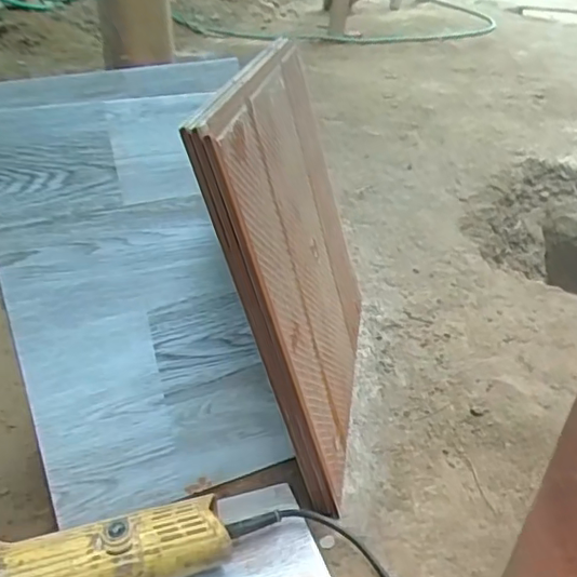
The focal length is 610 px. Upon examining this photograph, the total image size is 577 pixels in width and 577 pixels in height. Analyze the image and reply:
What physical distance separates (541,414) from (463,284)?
12.84 inches

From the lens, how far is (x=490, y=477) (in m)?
0.667

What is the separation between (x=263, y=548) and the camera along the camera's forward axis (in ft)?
1.863

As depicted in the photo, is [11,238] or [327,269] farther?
[327,269]

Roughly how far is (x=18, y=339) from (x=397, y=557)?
40.6cm

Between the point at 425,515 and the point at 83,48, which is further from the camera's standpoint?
the point at 83,48

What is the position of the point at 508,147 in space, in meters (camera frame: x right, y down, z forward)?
(0.606, -0.389, 1.677)

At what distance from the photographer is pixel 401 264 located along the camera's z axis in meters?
1.079

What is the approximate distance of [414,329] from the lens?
0.904 metres

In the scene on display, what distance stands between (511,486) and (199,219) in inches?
17.21

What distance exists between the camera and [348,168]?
143.5 cm

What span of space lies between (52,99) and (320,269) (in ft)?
1.062

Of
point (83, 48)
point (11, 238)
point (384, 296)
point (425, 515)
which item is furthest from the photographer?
point (83, 48)

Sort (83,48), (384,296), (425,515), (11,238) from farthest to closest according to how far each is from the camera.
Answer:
(83,48) > (384,296) > (425,515) > (11,238)

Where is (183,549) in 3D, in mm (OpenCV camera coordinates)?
(-87, 216, 504)

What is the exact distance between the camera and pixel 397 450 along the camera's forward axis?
695mm

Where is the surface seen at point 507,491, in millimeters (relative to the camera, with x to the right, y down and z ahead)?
(234, 217, 652)

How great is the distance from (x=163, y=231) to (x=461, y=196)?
931 millimetres

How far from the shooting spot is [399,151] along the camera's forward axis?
5.244 feet

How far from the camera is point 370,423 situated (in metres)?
0.732

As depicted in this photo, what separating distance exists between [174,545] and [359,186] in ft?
3.309

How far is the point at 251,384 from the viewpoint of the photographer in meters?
0.648

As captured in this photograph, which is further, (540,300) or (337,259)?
(540,300)
